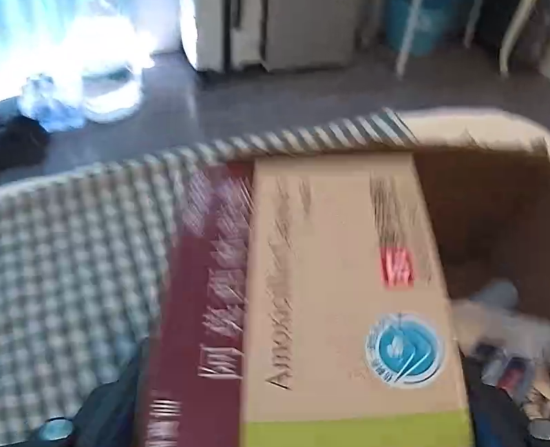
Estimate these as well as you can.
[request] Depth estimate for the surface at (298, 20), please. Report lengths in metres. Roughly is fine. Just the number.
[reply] 1.5
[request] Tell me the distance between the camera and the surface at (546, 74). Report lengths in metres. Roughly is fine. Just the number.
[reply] 2.0
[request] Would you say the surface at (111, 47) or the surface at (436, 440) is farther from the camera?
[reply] surface at (111, 47)
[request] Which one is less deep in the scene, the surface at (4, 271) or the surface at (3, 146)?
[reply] surface at (4, 271)
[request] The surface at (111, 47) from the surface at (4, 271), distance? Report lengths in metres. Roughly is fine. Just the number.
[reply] 1.2
